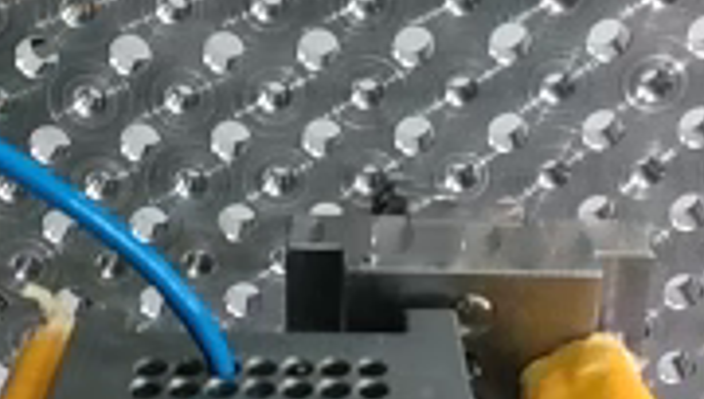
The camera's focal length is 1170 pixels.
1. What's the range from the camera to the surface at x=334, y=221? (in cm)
13.3
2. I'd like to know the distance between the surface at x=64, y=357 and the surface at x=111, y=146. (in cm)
14.5
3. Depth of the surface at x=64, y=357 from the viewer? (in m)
0.114
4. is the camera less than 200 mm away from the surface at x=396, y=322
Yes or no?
yes
